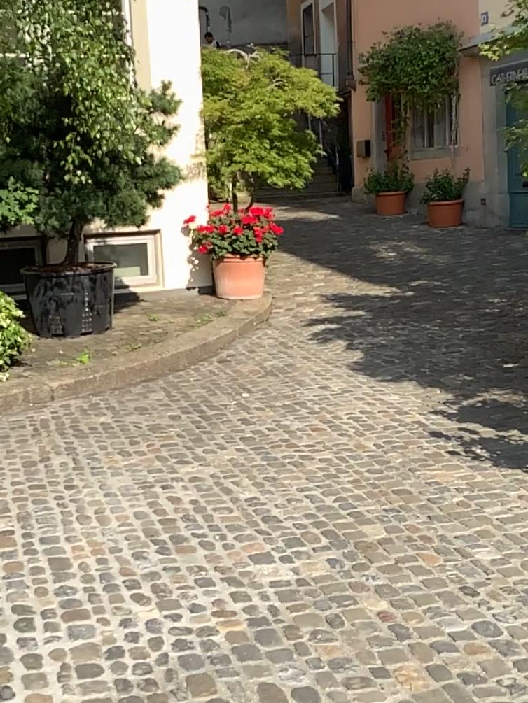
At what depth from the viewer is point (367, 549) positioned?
4.21 meters

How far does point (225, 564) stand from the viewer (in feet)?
13.5

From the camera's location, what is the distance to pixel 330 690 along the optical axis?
3.14 m

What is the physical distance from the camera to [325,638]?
3473 mm

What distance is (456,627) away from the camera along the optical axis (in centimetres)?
352

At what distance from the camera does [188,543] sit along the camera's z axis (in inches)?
171

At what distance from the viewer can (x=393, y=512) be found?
461 cm
